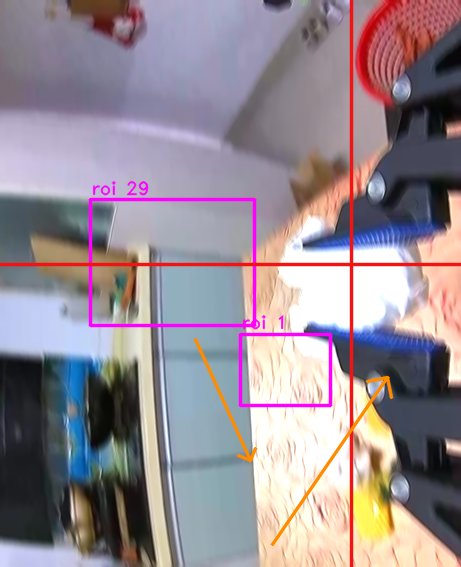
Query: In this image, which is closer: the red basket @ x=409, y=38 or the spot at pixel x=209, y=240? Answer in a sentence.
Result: The red basket @ x=409, y=38 is closer.
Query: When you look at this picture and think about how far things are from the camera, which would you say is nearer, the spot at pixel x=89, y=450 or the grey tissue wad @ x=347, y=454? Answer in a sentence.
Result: Pretty sure it's the grey tissue wad @ x=347, y=454.
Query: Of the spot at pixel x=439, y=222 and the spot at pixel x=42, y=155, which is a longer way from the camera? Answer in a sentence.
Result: The farther one is the spot at pixel x=42, y=155.
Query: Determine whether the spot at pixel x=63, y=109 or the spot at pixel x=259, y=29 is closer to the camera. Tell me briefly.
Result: Closer: the spot at pixel x=259, y=29
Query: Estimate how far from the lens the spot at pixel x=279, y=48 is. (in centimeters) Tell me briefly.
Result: Maybe 172.4 cm.
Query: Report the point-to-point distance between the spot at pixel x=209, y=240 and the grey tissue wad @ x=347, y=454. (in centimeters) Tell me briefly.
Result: ~96.5 cm
